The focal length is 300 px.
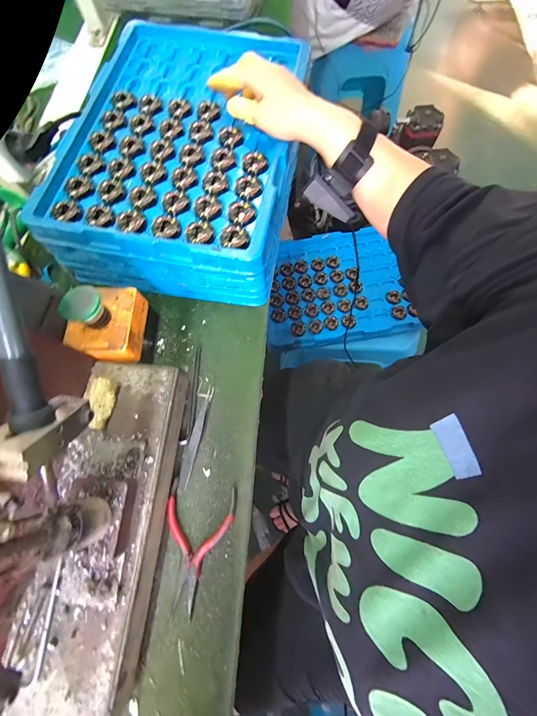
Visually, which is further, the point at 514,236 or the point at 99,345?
the point at 99,345

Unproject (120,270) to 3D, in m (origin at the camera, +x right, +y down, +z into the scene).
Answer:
(-0.186, -0.109, 0.375)

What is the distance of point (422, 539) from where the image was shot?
19.4 cm

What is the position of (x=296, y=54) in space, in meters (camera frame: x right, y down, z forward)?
(0.040, -0.423, 0.417)

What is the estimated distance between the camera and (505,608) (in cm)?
15.2

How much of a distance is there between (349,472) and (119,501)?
0.195 m

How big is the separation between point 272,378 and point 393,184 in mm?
416

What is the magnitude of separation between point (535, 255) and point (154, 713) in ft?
1.592

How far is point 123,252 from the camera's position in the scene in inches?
13.26

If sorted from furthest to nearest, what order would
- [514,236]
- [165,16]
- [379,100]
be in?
[379,100]
[165,16]
[514,236]

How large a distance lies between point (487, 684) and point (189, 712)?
264 mm

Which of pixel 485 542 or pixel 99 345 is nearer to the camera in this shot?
pixel 485 542

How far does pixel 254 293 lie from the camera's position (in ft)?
1.213

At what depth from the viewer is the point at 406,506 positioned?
0.681 ft

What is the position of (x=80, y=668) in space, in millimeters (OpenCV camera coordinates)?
(-153, 253, 244)

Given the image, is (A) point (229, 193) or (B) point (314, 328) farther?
(B) point (314, 328)

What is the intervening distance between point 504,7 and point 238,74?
247.4cm

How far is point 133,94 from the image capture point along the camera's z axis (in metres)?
0.407

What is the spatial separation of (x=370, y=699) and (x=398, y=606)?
6.9 centimetres

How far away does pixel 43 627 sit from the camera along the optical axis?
0.252 m

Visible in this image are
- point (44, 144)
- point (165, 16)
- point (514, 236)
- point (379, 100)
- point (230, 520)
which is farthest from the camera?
point (379, 100)

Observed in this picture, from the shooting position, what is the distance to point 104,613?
0.253m

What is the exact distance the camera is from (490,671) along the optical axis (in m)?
0.151
